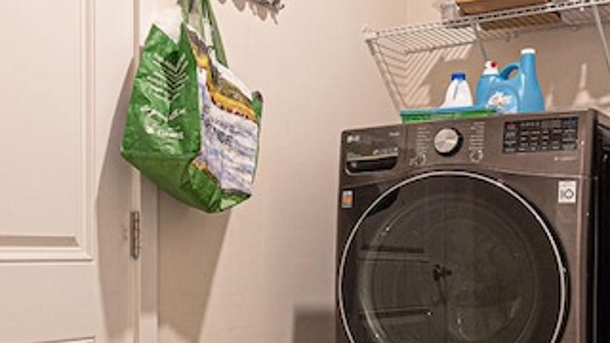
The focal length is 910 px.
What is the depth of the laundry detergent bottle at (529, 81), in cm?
252.1
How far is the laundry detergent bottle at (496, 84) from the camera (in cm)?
259.2
